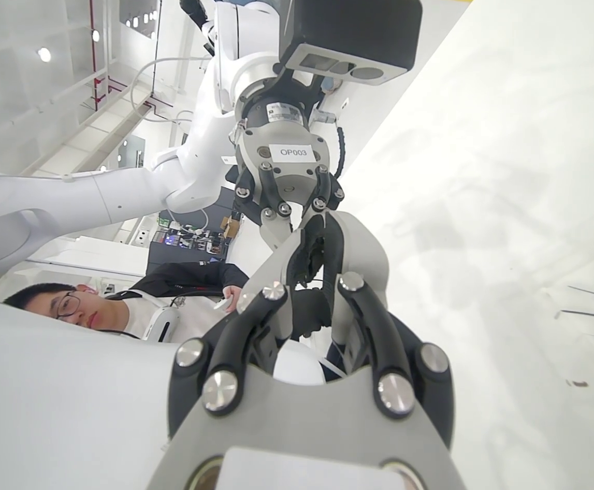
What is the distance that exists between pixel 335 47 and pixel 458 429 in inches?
13.92

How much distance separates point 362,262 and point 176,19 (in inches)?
266.44

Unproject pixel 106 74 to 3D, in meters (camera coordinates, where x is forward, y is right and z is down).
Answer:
(5.195, -4.266, -3.865)

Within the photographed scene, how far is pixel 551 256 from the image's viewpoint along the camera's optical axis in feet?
0.669

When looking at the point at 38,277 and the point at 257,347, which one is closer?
the point at 257,347

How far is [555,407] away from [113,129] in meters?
7.036

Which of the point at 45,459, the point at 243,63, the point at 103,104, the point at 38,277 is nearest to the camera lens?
the point at 243,63

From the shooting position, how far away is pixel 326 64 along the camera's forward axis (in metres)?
0.112

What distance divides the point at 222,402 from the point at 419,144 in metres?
0.434

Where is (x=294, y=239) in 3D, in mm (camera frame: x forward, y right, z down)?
(119, 0, -4)

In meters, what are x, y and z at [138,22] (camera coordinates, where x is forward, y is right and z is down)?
(4.722, -3.337, -4.722)

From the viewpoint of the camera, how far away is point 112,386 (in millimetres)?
276

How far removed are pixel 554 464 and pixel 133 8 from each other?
7.571 m

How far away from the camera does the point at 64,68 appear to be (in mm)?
4372

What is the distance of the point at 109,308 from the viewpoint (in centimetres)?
75.7

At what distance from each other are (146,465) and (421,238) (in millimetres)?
403

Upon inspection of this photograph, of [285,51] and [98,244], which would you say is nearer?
[285,51]

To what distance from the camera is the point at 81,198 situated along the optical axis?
1.238 feet

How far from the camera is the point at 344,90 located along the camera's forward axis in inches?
82.43

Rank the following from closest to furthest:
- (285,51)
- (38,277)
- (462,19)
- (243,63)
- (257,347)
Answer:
(257,347)
(285,51)
(243,63)
(462,19)
(38,277)

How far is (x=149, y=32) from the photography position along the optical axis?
15.885 ft

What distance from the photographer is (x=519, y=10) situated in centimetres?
26.4
